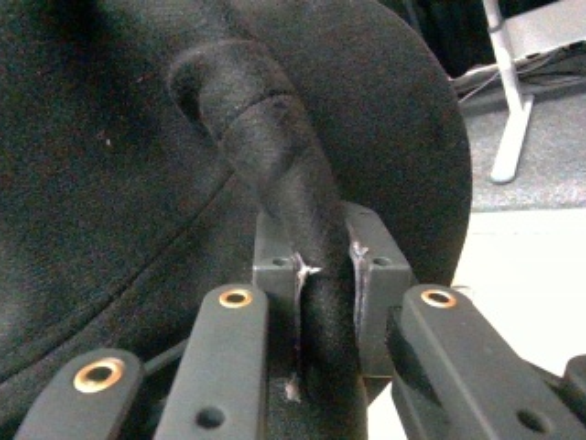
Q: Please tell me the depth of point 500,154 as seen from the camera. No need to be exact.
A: 1.4 meters
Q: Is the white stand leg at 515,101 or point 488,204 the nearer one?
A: Point 488,204
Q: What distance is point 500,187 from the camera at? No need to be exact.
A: 1.3 meters
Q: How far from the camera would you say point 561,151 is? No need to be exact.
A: 1.3 meters
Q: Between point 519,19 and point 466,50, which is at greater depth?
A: Point 466,50
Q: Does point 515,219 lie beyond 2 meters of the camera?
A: No
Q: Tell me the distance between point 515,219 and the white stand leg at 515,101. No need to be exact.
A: 0.6 meters
